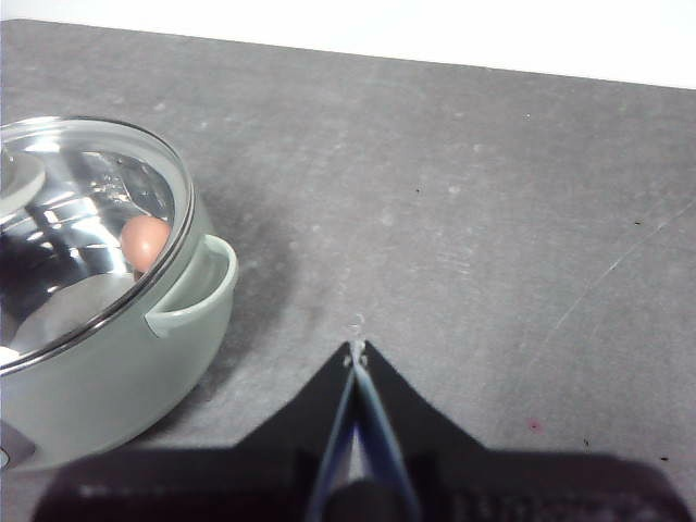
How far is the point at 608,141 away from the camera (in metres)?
0.589

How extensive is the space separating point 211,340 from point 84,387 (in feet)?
0.306

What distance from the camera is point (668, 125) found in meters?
0.608

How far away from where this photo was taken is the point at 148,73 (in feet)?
2.368

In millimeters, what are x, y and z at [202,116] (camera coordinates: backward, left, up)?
(-645, 202, 187)

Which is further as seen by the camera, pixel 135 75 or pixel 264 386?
pixel 135 75

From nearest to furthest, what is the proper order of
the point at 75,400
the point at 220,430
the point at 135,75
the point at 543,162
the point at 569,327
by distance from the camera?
the point at 75,400
the point at 220,430
the point at 569,327
the point at 543,162
the point at 135,75

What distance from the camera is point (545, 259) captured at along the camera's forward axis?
1.548 ft

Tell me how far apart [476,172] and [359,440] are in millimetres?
481

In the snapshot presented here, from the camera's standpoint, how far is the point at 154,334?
1.002 ft

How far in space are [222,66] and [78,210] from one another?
39.5 cm

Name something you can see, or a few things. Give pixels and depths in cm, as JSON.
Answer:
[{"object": "reddish-brown egg", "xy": [145, 241], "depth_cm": 38.9}]

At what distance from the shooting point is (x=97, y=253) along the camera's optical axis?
44.7cm

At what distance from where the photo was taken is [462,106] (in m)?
0.647

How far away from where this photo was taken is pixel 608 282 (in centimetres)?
45.2

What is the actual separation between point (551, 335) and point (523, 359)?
36 millimetres

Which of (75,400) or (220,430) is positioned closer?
(75,400)

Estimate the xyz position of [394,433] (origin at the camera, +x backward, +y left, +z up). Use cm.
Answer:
(-8.4, -0.6, -3.0)
